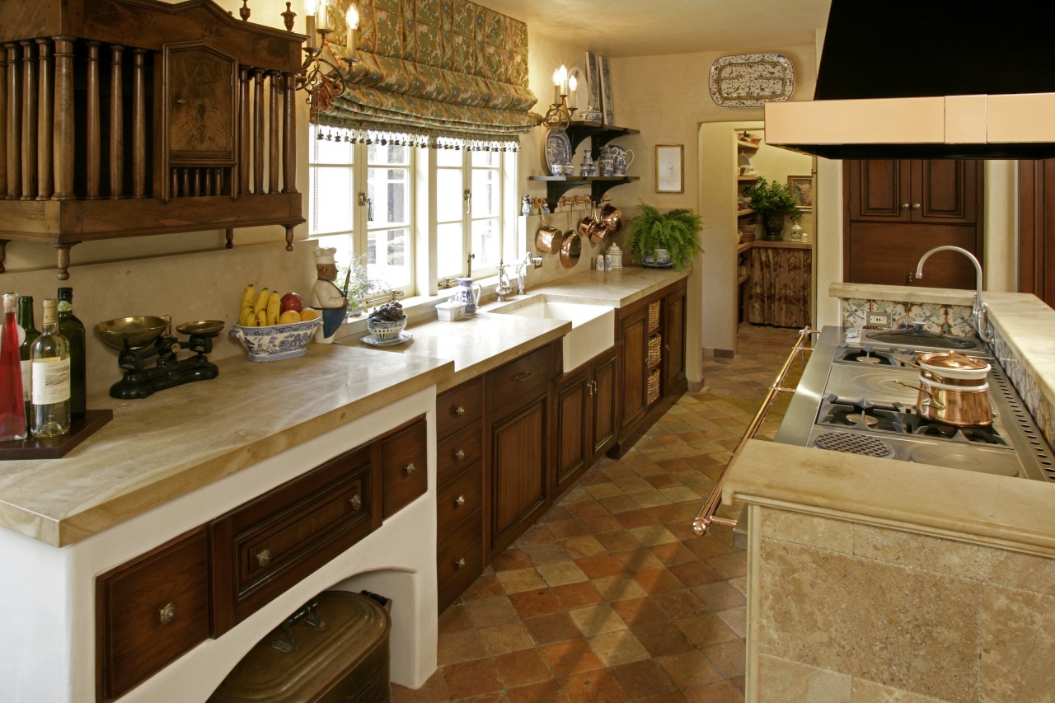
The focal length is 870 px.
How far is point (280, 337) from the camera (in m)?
2.81
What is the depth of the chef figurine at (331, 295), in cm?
315.4
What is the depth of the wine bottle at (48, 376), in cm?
189.0
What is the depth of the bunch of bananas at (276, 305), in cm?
287.9
